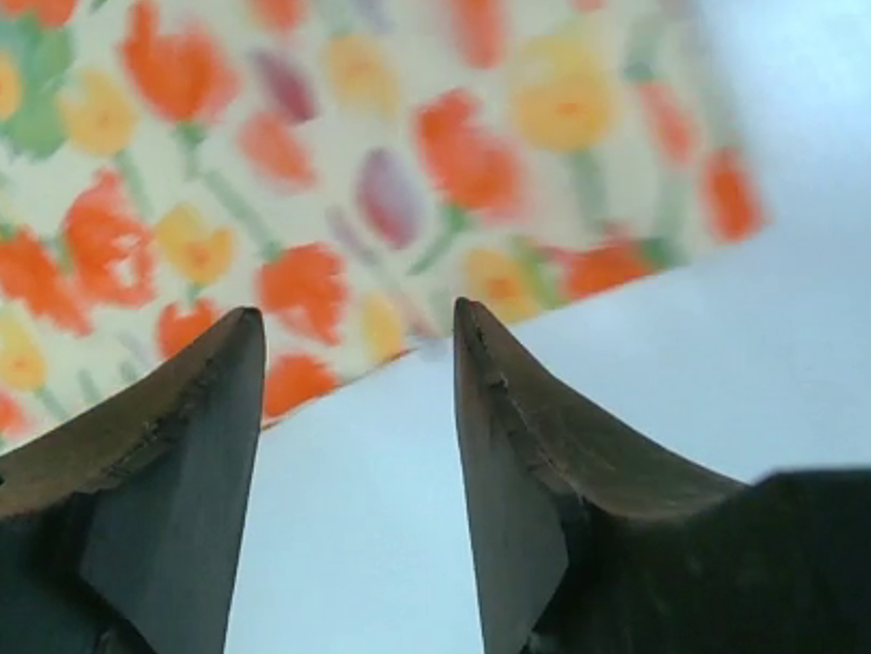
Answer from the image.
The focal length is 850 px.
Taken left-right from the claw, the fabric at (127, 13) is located 7 cm to the left.
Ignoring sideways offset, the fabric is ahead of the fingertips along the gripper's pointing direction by 13 cm.
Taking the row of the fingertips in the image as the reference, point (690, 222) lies above it.
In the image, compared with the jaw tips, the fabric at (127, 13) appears higher.
